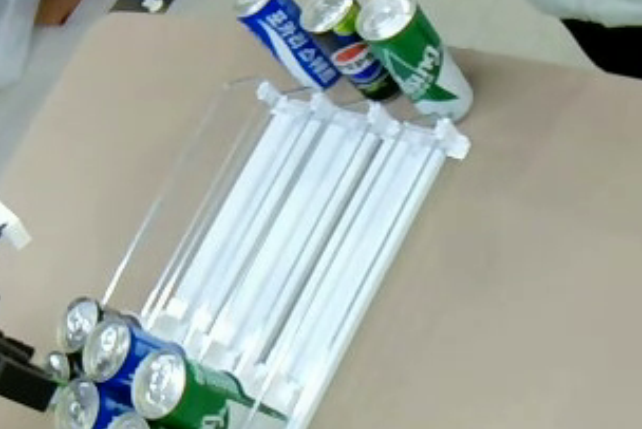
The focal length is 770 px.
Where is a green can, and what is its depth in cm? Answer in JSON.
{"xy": [398, 32], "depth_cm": 56.7}
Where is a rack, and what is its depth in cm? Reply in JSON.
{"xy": [267, 286], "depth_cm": 69.6}
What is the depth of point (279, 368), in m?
0.656
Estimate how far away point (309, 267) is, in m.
0.684
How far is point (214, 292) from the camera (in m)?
0.723
